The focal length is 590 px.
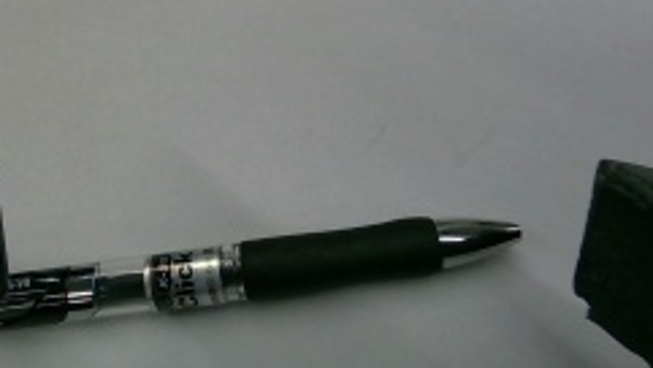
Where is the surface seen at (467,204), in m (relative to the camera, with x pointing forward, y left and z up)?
(0.133, -0.029, -0.004)

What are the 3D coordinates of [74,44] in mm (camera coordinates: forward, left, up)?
(159, 73, 40)

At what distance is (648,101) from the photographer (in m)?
0.14

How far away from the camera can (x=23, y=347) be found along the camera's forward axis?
119 mm

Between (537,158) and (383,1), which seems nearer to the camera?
(537,158)

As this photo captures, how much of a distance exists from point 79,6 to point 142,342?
105mm

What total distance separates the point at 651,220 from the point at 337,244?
0.06 meters

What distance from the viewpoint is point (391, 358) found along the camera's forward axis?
0.12 metres

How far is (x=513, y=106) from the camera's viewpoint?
14.4 centimetres

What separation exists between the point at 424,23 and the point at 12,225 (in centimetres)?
11.6

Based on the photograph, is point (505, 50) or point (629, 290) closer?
point (629, 290)

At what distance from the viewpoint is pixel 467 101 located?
0.476ft

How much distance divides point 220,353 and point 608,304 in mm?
69

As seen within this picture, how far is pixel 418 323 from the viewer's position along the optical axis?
121 mm

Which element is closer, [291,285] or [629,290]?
[629,290]

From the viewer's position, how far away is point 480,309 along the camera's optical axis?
0.12 m

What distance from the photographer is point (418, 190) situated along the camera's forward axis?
0.14 m
